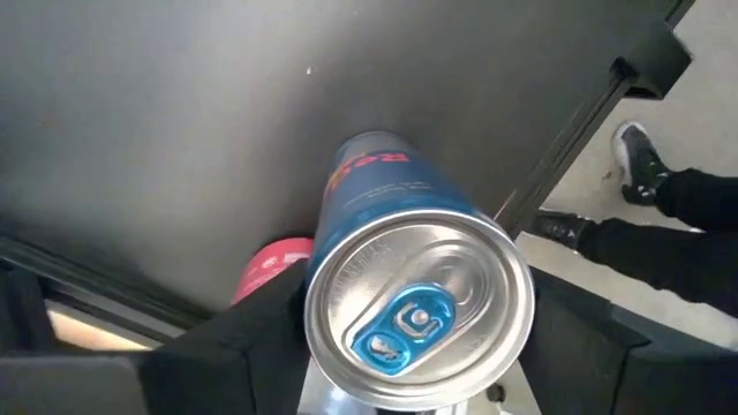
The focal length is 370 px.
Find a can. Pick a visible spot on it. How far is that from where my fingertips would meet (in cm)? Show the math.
Where the fingertips would meet: at (406, 277), depth ≈ 11.0 cm
Can: at (419, 301), depth ≈ 7.5 cm
Ahead = object depth − fingertip depth = 7.5 − 11.0 = -3.5 cm
Right of the fingertips ≈ -0.1 cm
Down from the fingertips ≈ -0.1 cm
Straight-line distance = √(ahead² + right² + down²) = √((-3.5)² + (-0.1)² + (-0.1)²) = 3.5 cm
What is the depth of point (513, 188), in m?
0.217
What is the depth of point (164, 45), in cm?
17.6
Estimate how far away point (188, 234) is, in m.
0.207
